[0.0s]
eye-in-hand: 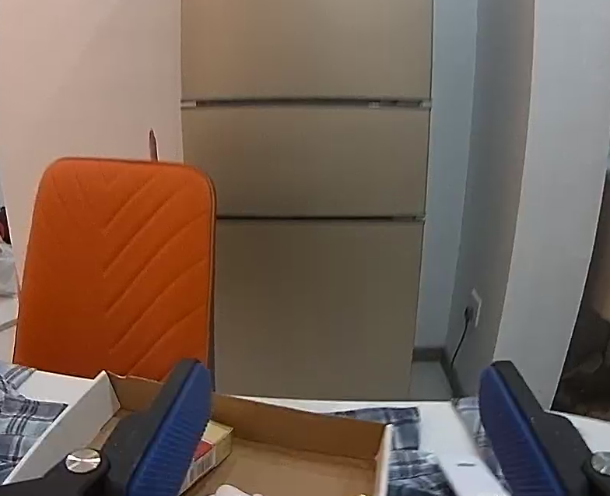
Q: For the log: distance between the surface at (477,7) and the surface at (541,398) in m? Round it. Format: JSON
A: {"value_m": 1.2}
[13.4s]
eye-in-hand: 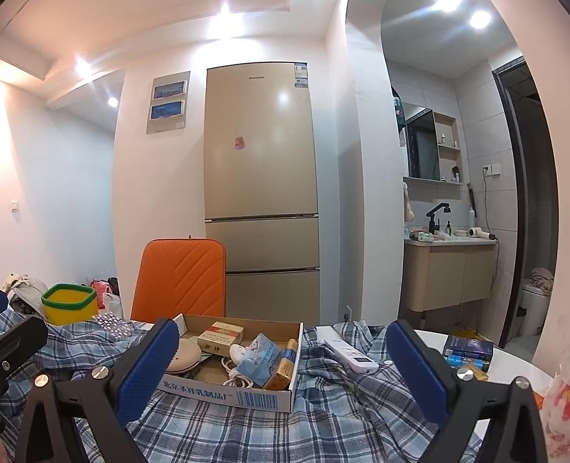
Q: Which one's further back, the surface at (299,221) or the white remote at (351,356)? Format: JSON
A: {"value": "surface at (299,221)"}
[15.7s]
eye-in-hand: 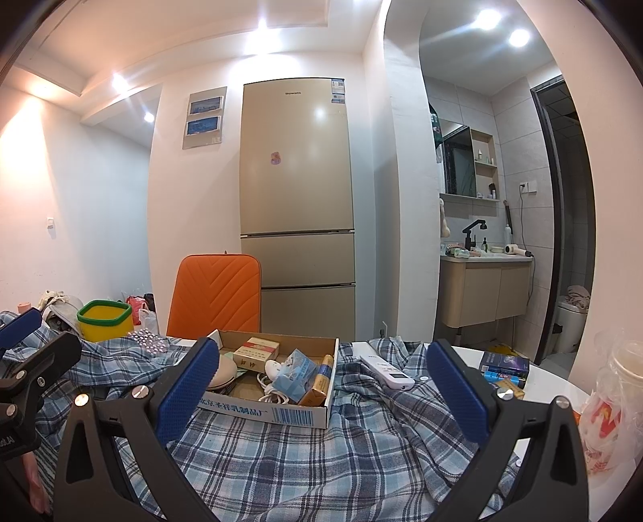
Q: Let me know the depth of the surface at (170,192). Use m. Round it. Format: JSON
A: {"value_m": 1.5}
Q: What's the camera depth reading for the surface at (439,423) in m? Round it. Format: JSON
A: {"value_m": 0.2}
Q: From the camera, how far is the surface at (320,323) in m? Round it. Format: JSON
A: {"value_m": 1.2}
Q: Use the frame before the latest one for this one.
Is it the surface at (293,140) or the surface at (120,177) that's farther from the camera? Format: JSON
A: {"value": "surface at (120,177)"}
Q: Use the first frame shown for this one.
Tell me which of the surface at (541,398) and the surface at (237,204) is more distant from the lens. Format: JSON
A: {"value": "surface at (541,398)"}
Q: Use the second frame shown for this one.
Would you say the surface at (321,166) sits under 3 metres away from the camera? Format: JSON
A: {"value": true}
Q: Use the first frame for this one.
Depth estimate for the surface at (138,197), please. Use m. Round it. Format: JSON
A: {"value_m": 0.6}
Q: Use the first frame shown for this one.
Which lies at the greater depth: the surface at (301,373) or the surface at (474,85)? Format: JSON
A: {"value": "surface at (474,85)"}
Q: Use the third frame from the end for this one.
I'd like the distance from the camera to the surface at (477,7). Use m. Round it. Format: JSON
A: {"value_m": 1.3}
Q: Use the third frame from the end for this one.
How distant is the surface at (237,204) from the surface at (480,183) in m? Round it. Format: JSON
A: {"value_m": 0.8}
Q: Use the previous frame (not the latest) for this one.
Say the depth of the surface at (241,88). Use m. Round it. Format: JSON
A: {"value_m": 1.1}
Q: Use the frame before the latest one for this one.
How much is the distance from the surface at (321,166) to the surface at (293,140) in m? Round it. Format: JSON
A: {"value_m": 0.6}
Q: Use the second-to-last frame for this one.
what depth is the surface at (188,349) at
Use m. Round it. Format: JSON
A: {"value_m": 0.3}
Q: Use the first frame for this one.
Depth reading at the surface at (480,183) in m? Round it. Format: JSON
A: {"value_m": 1.4}
